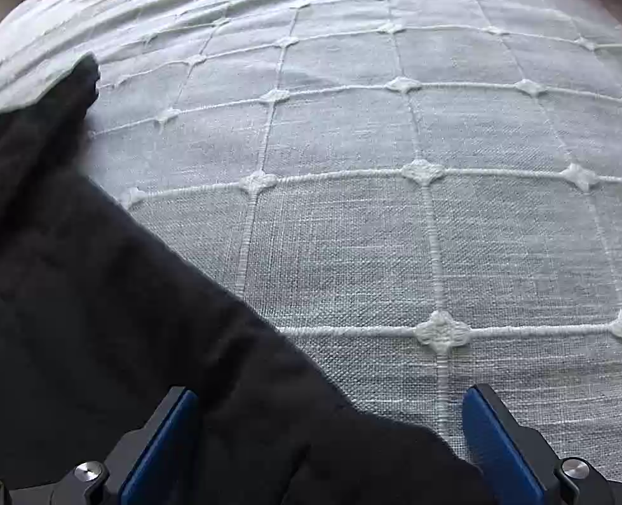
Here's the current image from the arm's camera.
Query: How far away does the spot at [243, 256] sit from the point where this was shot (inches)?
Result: 6.1 in
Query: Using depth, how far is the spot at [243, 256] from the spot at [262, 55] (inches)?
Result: 6.5 in
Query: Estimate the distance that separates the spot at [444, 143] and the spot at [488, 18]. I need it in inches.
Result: 6.6 in
